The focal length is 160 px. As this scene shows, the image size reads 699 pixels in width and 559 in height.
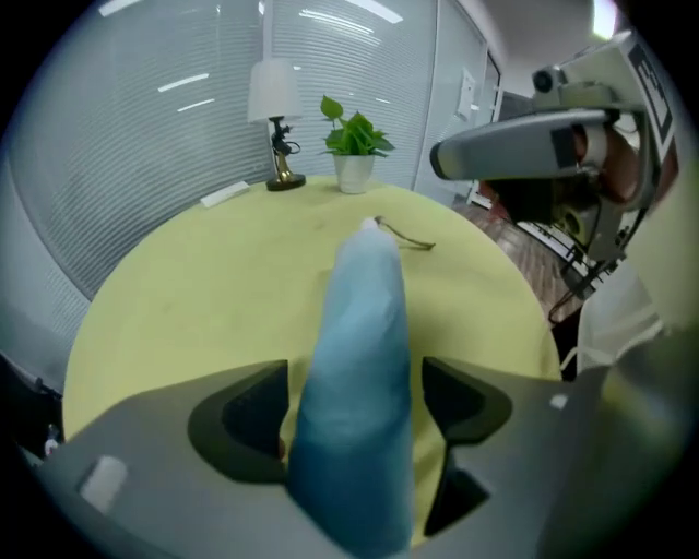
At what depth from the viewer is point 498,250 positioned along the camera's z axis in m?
0.253

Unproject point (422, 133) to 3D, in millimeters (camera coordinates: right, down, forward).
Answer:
(475, -981, 849)

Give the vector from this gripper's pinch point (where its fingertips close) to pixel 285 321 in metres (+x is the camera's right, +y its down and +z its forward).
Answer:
(-0.072, -0.012, 0.041)

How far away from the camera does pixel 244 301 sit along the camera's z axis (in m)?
0.165

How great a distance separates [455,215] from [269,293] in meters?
0.420

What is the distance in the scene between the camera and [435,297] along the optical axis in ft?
0.582

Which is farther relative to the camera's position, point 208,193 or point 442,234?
point 208,193

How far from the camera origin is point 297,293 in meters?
0.175

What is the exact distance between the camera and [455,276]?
201 millimetres

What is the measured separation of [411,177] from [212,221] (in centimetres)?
122.3

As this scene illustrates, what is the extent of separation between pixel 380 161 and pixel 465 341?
3.319 ft

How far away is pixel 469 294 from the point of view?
0.181m

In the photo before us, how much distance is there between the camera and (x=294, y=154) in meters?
0.605

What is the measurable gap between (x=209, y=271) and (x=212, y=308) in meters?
0.079

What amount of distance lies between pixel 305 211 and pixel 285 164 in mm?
251

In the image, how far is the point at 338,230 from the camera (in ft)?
0.878

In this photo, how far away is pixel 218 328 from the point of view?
0.141 m

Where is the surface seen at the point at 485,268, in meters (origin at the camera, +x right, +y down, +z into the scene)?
(0.208, -0.016, 0.216)

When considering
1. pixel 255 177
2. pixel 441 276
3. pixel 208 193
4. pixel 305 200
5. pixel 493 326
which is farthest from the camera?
pixel 255 177

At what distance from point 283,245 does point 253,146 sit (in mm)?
586

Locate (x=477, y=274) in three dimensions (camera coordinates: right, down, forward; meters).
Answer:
(0.183, -0.006, 0.205)

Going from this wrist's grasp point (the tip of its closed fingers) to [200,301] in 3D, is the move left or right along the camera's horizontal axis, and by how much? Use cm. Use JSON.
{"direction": "left", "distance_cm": 19.9}

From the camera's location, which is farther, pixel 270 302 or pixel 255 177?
pixel 255 177

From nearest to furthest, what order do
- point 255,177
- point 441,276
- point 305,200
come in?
1. point 441,276
2. point 305,200
3. point 255,177

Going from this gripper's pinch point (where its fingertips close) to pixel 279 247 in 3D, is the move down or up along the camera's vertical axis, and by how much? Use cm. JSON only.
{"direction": "up", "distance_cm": 10.1}

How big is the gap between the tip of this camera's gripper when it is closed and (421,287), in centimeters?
11.6

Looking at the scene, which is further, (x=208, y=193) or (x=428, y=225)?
(x=208, y=193)
